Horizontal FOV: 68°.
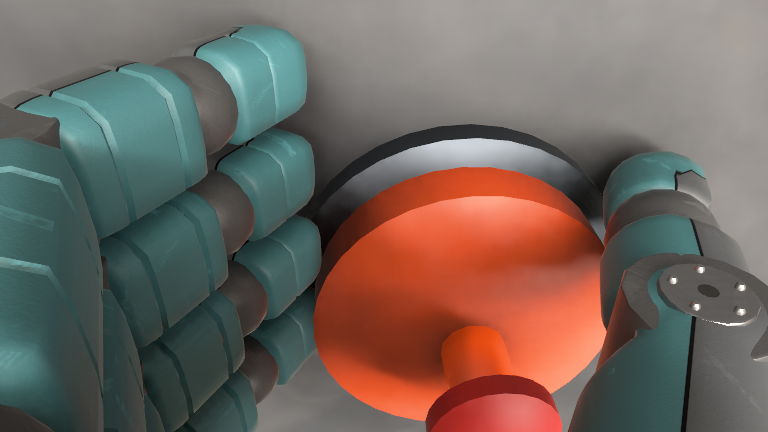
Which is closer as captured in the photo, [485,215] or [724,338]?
[724,338]

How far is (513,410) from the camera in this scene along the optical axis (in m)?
0.143

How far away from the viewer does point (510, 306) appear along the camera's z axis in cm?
17.1

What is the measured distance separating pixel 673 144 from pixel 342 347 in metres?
0.128

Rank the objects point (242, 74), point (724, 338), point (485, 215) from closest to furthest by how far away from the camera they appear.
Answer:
point (724, 338)
point (242, 74)
point (485, 215)

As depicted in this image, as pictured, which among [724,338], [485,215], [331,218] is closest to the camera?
[724,338]

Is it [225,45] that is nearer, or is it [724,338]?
[724,338]

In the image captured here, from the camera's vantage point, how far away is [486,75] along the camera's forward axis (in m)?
0.171

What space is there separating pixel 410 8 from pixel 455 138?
1.55 inches

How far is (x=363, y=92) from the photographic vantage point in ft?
0.565

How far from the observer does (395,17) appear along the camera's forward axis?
160 mm

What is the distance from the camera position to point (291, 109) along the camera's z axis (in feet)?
0.474

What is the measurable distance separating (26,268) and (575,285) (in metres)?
0.148

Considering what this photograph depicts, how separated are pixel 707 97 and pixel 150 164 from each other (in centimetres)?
16.5

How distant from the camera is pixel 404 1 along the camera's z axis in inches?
6.23

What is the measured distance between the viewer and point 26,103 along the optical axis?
97mm

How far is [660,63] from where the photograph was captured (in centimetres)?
17.3

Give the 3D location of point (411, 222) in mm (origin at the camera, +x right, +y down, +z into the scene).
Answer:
(8, 2, 162)

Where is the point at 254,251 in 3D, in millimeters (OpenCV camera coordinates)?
(-36, 10, 159)

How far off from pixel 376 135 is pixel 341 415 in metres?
0.138

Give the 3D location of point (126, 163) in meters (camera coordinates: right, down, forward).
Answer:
(-0.046, -0.009, 0.102)

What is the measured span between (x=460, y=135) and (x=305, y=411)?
0.148 meters

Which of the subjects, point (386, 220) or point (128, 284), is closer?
point (128, 284)
